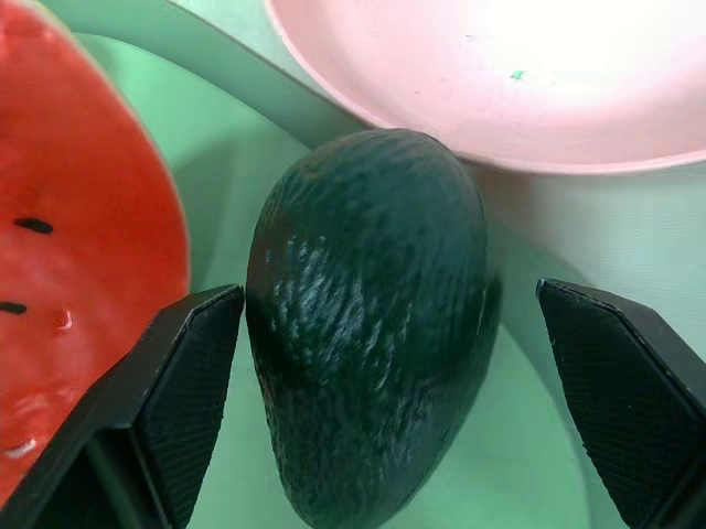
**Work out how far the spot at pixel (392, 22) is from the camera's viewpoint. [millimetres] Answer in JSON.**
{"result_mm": 148}

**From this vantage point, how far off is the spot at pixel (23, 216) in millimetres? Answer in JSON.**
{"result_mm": 91}

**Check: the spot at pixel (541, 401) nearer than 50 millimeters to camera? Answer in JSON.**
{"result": false}

